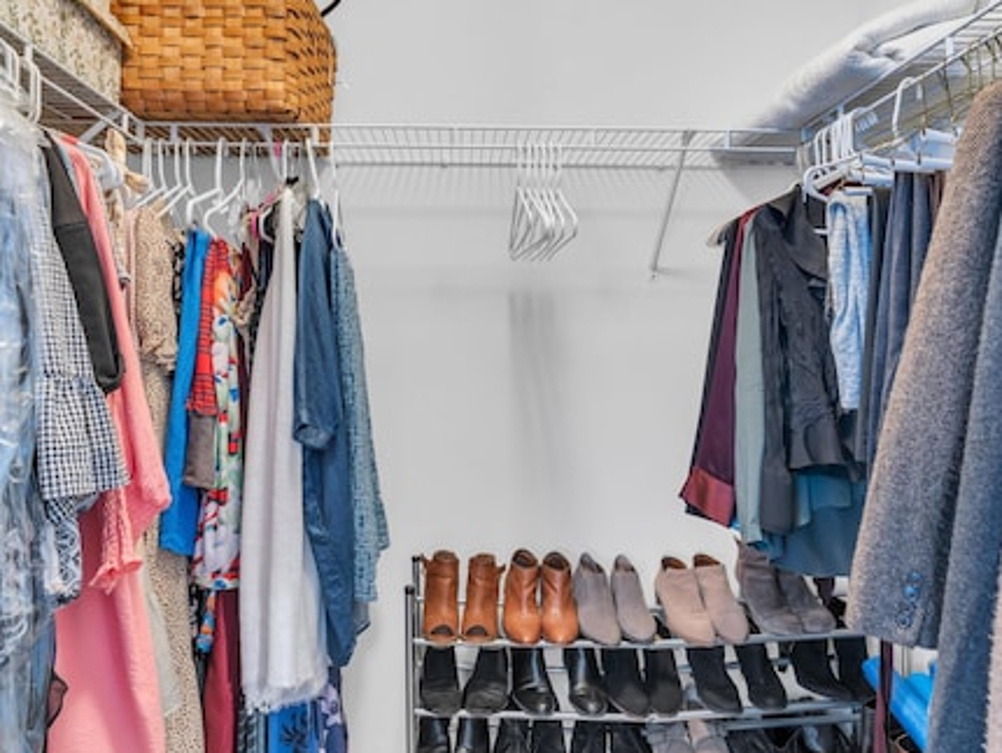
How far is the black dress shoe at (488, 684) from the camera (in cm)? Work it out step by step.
Edge pixels: (485, 648), (485, 714)
Actual size across the view ~ 16.0 cm
Size in pixels = 714 - 648 = 66 px
Focal length ~ 660 px
Distance = focal length * actual size / size in pixels = 660 * 16.0 / 66 = 160.0 cm
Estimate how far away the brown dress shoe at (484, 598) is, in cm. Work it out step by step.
Edge pixels: (483, 553), (480, 643)
Actual size across the view ~ 22.0 cm
Size in pixels = sqrt((483 - 480)**2 + (643 - 553)**2) = 90 px
Distance = focal length * actual size / size in pixels = 660 * 22.0 / 90 = 161.3 cm
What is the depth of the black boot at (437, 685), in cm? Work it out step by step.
Edge pixels: (439, 647), (439, 716)
Actual size across the view ~ 16.9 cm
Size in pixels = 716 - 647 = 69 px
Distance = focal length * actual size / size in pixels = 660 * 16.9 / 69 = 161.7 cm
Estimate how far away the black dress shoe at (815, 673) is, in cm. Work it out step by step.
Edge pixels: (806, 639), (830, 699)
Actual size across the view ~ 15.8 cm
Size in pixels = sqrt((830 - 806)**2 + (699 - 639)**2) = 65 px
Distance = focal length * actual size / size in pixels = 660 * 15.8 / 65 = 160.4 cm
